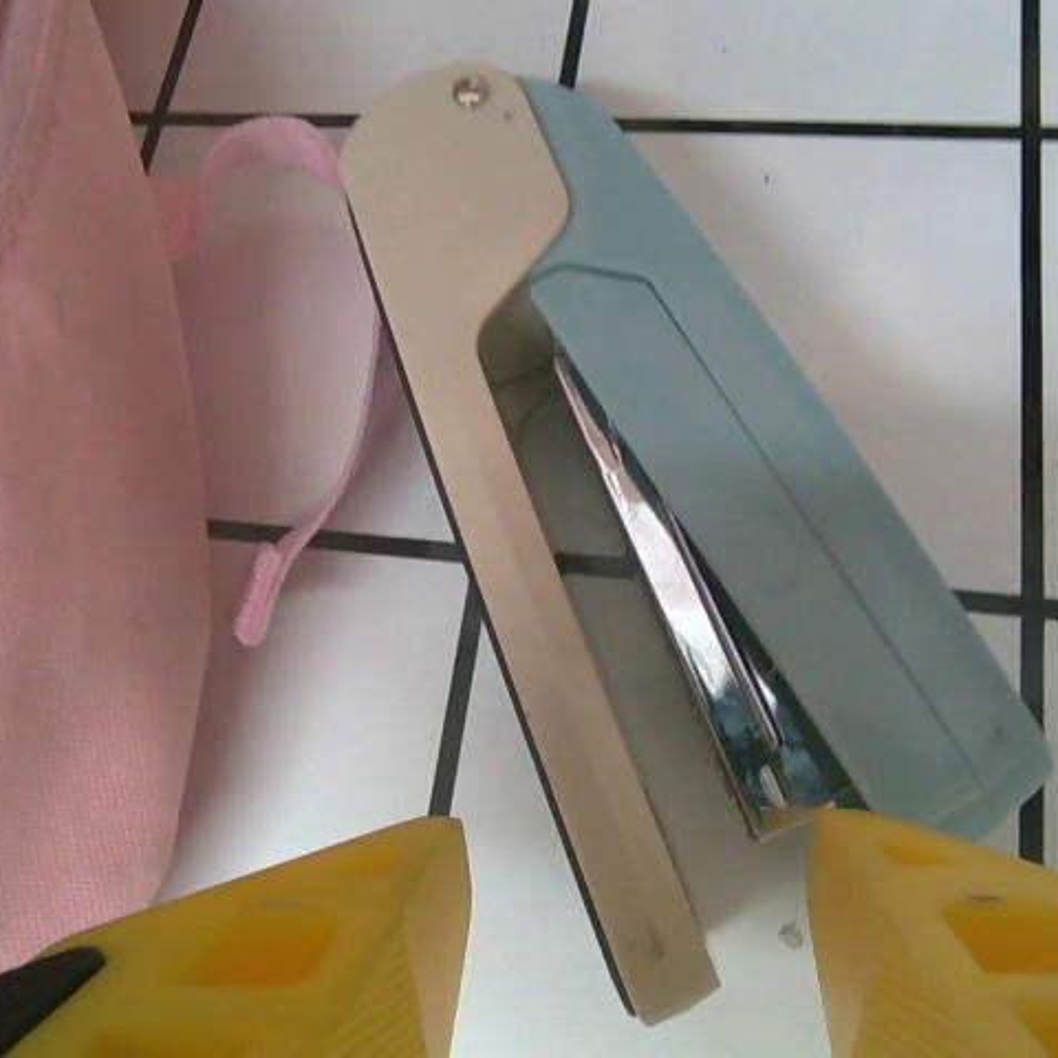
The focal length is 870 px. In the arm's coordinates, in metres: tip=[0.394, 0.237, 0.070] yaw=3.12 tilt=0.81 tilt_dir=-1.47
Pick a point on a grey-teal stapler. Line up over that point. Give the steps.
Grey-teal stapler: at (776, 530)
Spot straight below the gripper: (656, 857)
Error right in the image ≈ 0.018 m
Error up in the image ≈ 0.044 m
Image right, in the arm's axes = (cos(yaw), sin(yaw)) = (cos(3.12), sin(3.12)) = (-1.000, 0.022)
Image up, in the arm's axes = (-sin(yaw), cos(yaw)) = (-0.022, -1.000)
Move = error right × image right + error up × image up = 0.018 × (-1.000, 0.022) + 0.044 × (-0.022, -1.000) = (-0.019, -0.044) m
Target = tip + move = (0.394, 0.237) + (-0.019, -0.044) = (0.375, 0.193) m
Length of the move = √((-0.019)² + (-0.044)²) = 0.048 m
Lined up to begin with (within 0.02 m)? 0.048 ≥ 0.02, so no
